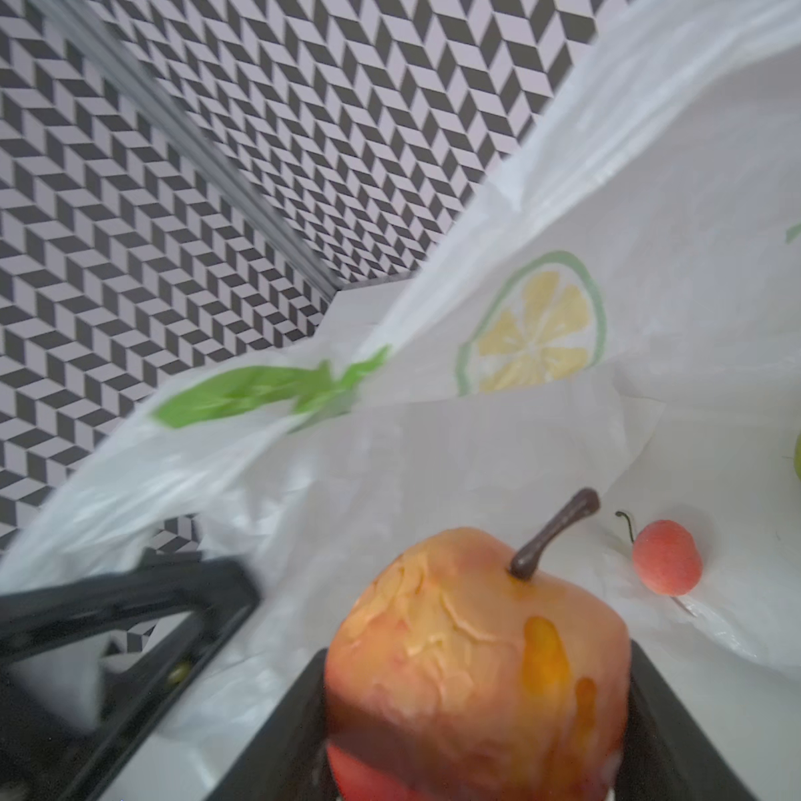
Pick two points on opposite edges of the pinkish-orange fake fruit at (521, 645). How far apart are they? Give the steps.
True span: about 5.2 cm
Opposite edges: (330, 645), (629, 645)
Apparent span = 629 - 330 = 299 px
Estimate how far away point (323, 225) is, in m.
0.67
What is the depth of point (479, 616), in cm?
7.4
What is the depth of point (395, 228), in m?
0.60
